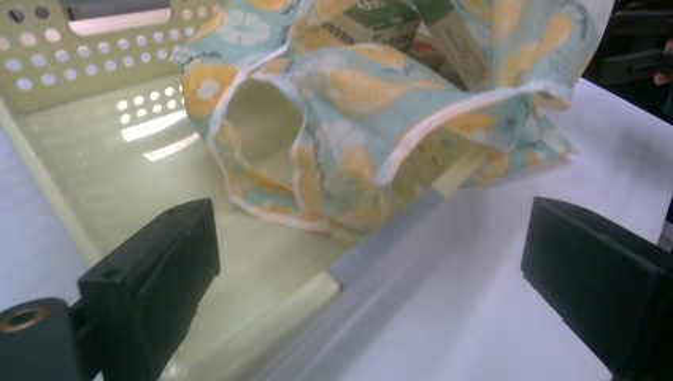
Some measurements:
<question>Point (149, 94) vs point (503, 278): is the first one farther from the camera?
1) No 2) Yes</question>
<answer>2)</answer>
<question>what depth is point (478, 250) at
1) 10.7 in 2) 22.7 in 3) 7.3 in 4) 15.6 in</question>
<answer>1)</answer>
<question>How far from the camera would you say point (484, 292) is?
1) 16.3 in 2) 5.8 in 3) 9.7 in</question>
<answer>3)</answer>
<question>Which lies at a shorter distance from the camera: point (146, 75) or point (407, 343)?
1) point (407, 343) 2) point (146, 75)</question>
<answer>1)</answer>
